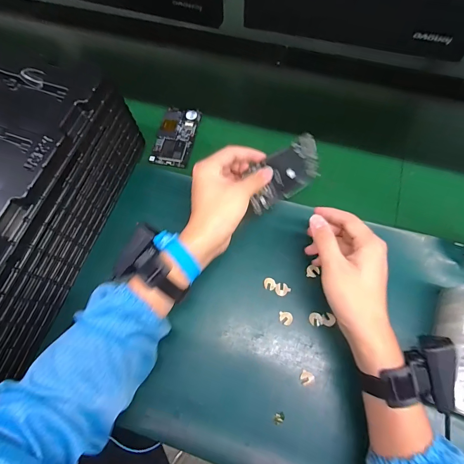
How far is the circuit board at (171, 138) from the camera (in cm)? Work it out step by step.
Opposite edges: (187, 109), (168, 166)
Actual span ≈ 10.5 cm
Apparent span = √((187 - 168)² + (166 - 109)²) = 60 px
Focal length ≈ 310 px
Distance = focal length × actual span / apparent span = 310 × 10.5 / 60 = 54.2 cm
